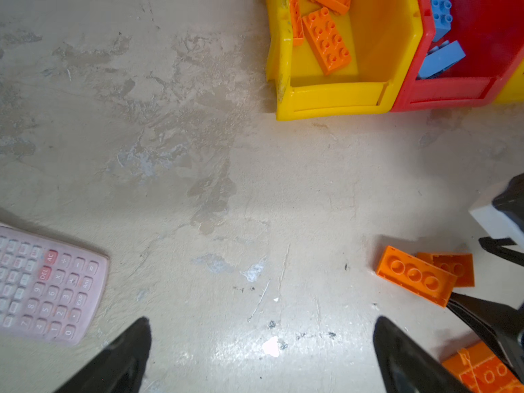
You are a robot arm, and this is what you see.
What's the approach-axis offset to the pink calculator near x=19, y=278 from the fingertips, in centimeters?
Answer: Around 8.4cm
Horizontal alignment with the pink calculator near x=19, y=278 requires moving which way, left or right?
Answer: Left
